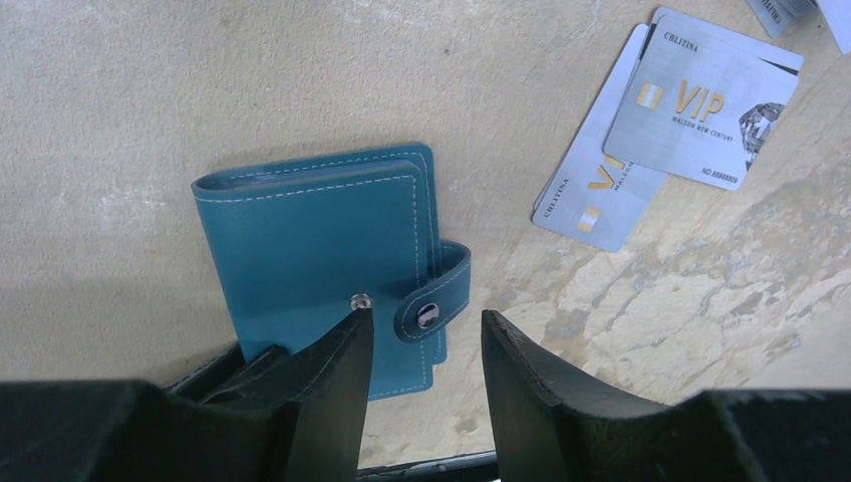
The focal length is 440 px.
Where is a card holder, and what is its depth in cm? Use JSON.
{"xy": [326, 243], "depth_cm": 14.8}
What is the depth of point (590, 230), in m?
0.20
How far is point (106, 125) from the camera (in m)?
0.13
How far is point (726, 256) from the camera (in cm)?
23.6
